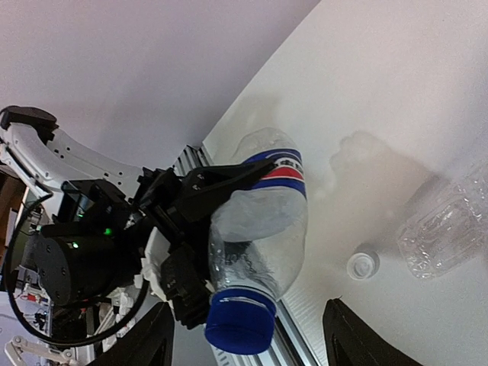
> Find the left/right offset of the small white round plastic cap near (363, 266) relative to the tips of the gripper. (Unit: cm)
13.8 centimeters to the right
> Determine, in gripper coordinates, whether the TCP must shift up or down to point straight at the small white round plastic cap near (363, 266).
down
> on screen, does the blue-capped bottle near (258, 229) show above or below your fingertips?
above
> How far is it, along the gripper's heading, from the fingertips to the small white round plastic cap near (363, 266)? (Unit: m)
0.143 meters
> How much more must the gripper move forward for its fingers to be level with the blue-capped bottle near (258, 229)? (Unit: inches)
2.3 inches
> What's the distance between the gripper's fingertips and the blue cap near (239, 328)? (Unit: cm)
0.8 centimeters
